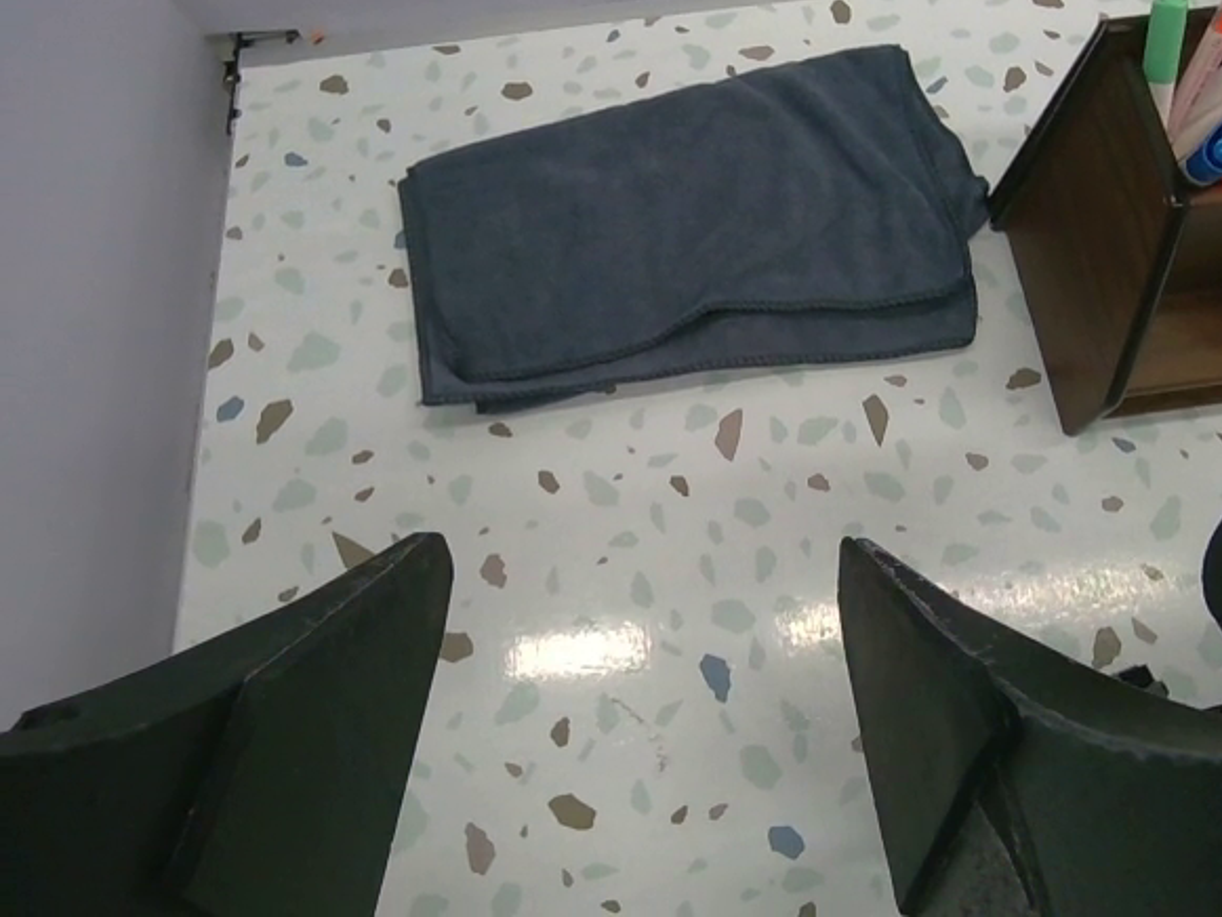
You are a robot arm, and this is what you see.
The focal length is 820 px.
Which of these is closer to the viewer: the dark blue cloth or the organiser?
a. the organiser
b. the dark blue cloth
a.
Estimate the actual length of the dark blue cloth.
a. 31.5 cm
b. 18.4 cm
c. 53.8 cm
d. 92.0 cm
a.
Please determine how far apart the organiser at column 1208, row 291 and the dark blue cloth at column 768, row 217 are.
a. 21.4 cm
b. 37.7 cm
a.
